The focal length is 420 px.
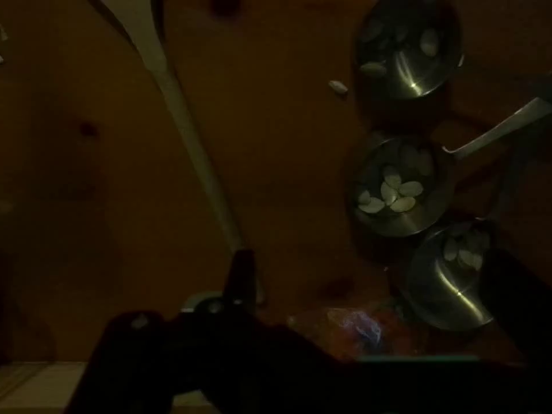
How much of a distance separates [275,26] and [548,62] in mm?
181

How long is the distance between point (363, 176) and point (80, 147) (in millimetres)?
192

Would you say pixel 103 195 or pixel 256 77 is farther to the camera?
pixel 103 195

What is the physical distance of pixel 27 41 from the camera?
0.865 feet

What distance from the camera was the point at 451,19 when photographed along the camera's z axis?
0.245 m

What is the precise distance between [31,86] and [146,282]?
15.9 cm

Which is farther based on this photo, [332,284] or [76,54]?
[332,284]

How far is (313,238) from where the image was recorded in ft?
1.063

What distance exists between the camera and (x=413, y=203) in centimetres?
30.0

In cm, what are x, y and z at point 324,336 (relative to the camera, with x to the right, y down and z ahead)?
(4.0, 10.7, 34.5)

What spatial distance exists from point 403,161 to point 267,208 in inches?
4.02

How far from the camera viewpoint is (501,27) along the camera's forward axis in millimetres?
264

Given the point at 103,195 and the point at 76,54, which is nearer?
the point at 76,54

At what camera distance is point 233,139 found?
0.291 metres

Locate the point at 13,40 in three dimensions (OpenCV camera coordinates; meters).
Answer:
(-0.159, -0.101, 0.263)

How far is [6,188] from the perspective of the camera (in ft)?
0.993

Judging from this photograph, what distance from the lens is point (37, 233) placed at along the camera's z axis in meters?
0.317
